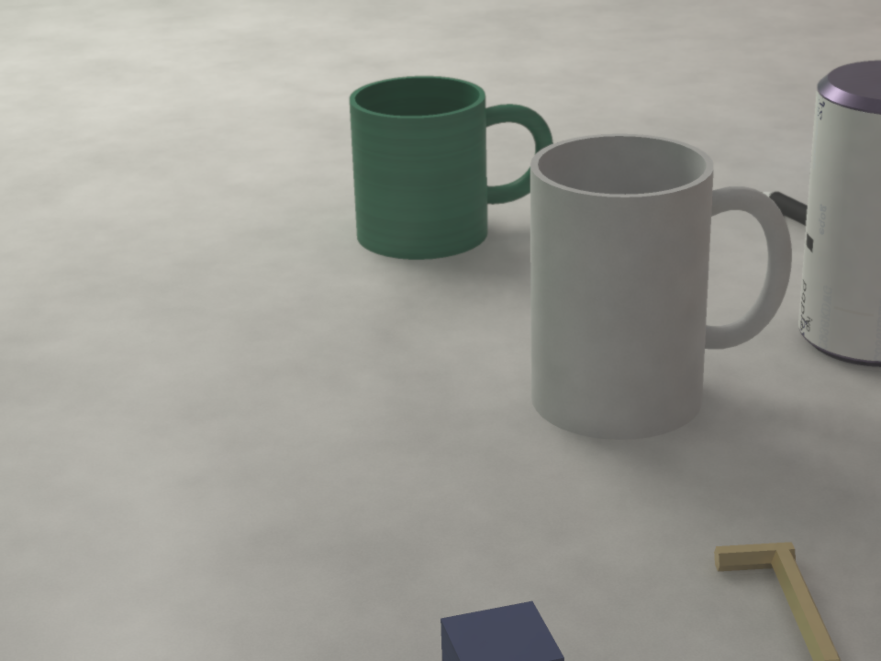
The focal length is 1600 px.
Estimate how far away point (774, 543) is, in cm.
57.0
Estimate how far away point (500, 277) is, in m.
0.802
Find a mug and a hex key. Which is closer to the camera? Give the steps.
Mug: pixel (429, 164), depth ~ 80.3 cm
Hex key: pixel (789, 586), depth ~ 54.8 cm
Depths: 54.8 < 80.3
Answer: hex key
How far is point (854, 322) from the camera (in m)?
0.695
